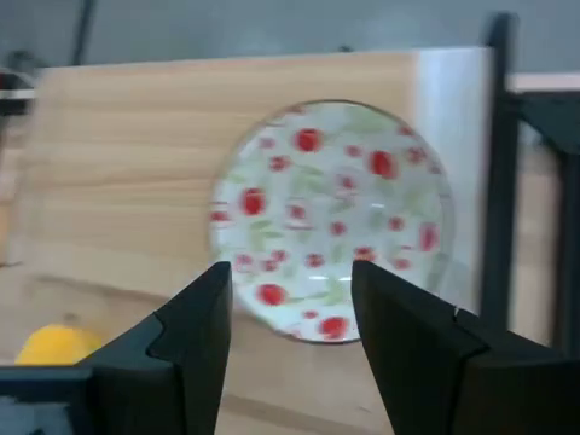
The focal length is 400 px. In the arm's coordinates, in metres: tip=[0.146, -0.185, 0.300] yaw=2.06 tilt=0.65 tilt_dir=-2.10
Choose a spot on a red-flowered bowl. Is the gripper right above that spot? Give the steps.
Red-flowered bowl: at (330, 220)
Spot straight below the gripper: (390, 289)
Gap right in the picture: about -0.017 m
Gap up in the picture: about 0.038 m
Picture right, in the arm's axes = (cos(yaw), sin(yaw)) = (cos(2.06), sin(2.06)) = (-0.470, 0.883)
Picture up, in the arm's axes = (-sin(yaw), cos(yaw)) = (-0.883, -0.470)
Move = gap right * picture right + gap up * picture up = -0.017 * (-0.470, 0.883) + 0.038 * (-0.883, -0.470) = (-0.026, -0.033) m
Goal = tip + move = (0.146, -0.185) + (-0.026, -0.033) = (0.120, -0.218) m
Length of the move = sqrt((-0.026)^2 + (-0.033)^2) = 0.042 m
Lined up (within 0.02 m)? 0.042 >= 0.02, so no
